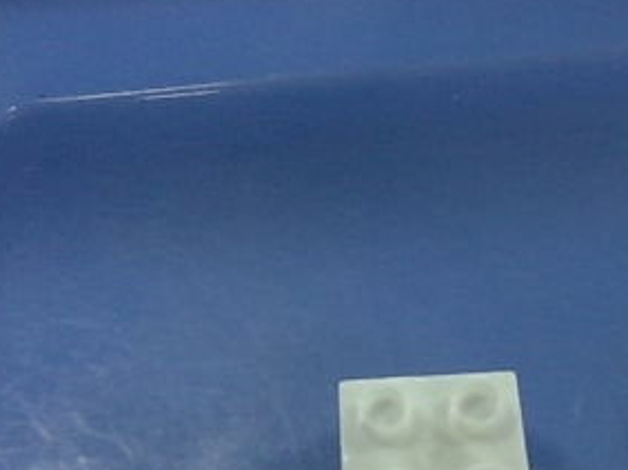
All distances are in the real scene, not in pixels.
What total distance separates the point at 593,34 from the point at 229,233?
11.3cm

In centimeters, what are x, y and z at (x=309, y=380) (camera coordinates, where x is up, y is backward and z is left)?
(-3.2, -22.4, 0.1)

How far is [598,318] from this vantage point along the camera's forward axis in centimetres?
22.7

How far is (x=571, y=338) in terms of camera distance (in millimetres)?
224

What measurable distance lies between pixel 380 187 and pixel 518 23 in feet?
0.199

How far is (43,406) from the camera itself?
0.225m

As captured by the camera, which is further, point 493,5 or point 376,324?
point 493,5

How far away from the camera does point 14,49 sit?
0.853ft

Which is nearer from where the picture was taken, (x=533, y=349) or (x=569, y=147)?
(x=533, y=349)

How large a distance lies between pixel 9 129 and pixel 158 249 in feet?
0.180

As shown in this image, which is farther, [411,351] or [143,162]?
[143,162]

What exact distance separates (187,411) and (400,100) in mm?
99

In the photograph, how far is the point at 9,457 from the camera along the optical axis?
0.219m

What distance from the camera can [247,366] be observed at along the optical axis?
227 mm

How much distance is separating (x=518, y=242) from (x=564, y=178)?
0.023 metres

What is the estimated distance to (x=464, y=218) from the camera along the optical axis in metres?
0.245

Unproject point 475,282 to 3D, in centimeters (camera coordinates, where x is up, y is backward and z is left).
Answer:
(-1.1, -23.5, -3.7)

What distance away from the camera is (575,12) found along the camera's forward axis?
27.1cm

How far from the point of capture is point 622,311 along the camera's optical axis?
0.746 ft

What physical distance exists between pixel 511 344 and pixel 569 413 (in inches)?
0.80

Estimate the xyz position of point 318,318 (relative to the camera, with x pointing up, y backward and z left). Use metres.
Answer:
(-0.019, -0.232, -0.001)
